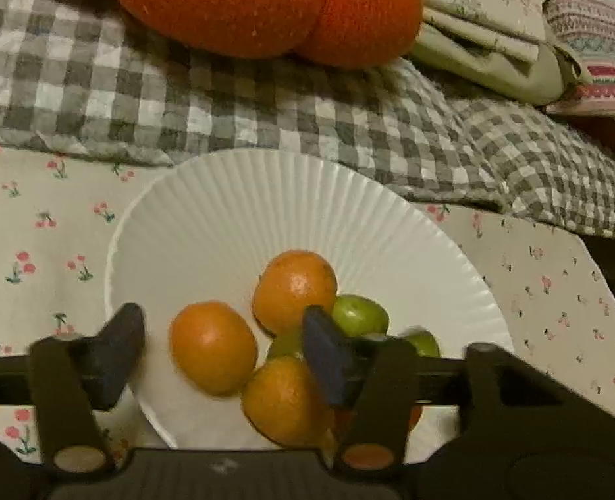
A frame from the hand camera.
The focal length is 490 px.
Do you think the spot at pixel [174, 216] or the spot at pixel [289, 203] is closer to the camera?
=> the spot at pixel [174, 216]
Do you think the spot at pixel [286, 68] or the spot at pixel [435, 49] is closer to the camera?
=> the spot at pixel [286, 68]
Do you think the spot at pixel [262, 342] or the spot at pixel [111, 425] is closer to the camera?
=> the spot at pixel [111, 425]
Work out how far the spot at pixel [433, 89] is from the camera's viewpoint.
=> 46.5 centimetres
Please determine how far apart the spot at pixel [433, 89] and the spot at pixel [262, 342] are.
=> 34.3 centimetres
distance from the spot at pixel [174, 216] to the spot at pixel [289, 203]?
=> 7.4 centimetres
